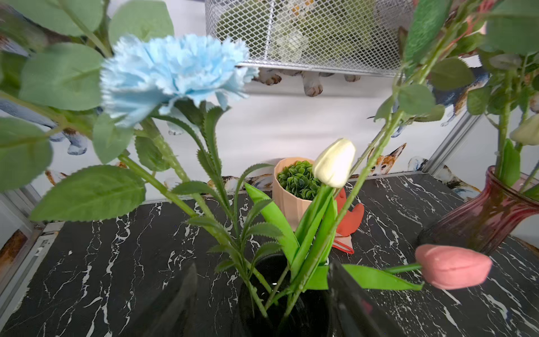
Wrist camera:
For someone standing opposite the camera and facing it, is the frilly blue flower at pixel (169, 69) to their right or left of the green stem at pixel (410, 267)?
Answer:
right
Sweeping left in the camera image, does the gripper travel away from or toward the green stem at pixel (410, 267)?
Answer:
away from
